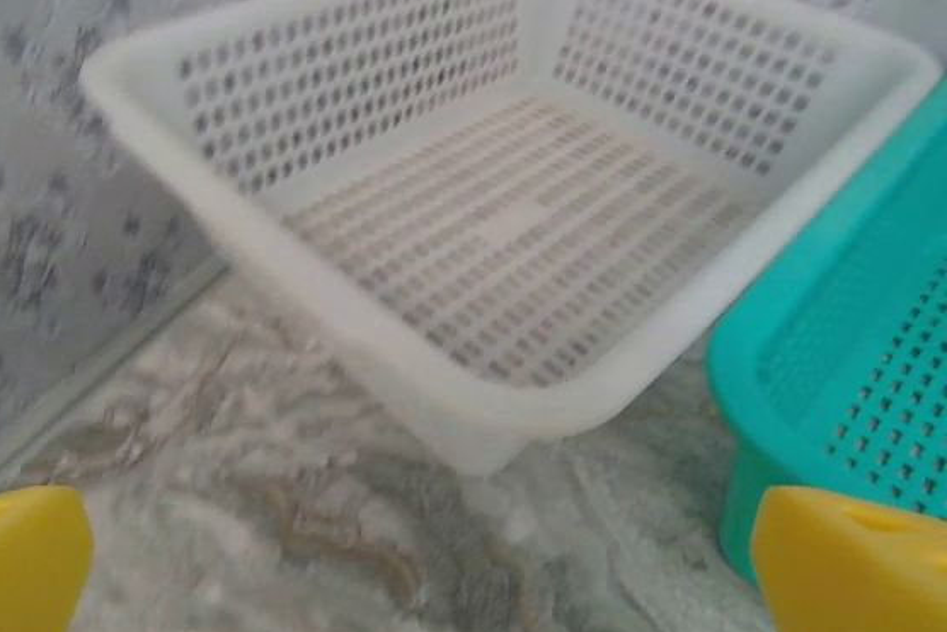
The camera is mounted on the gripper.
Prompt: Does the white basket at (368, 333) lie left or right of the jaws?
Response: left

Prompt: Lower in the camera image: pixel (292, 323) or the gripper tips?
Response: the gripper tips

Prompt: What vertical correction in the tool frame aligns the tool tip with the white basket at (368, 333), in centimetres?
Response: down 2.3 centimetres

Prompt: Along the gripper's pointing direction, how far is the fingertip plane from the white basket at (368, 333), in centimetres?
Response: roughly 9.0 centimetres

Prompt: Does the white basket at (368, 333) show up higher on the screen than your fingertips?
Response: yes

